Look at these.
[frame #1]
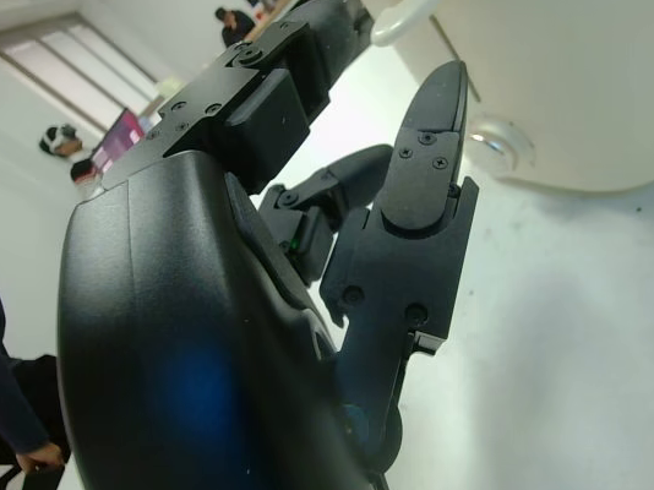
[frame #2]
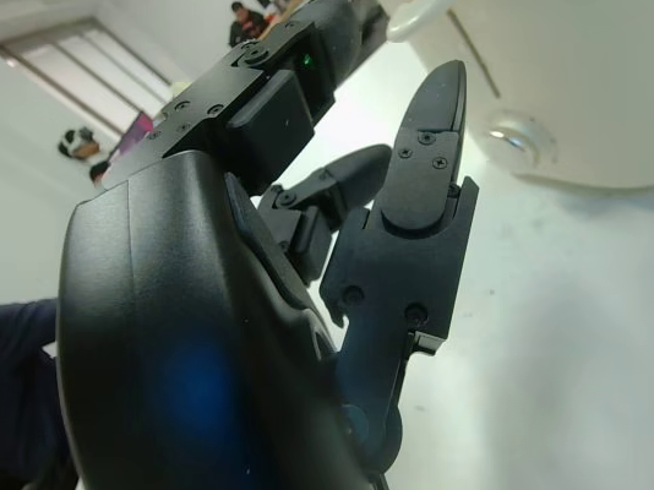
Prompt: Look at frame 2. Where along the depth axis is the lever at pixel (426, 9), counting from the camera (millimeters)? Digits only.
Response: 133

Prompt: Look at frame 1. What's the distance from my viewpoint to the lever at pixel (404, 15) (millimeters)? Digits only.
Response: 138

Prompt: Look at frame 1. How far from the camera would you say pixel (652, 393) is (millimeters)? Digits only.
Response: 118

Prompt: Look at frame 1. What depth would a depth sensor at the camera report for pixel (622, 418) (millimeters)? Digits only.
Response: 120

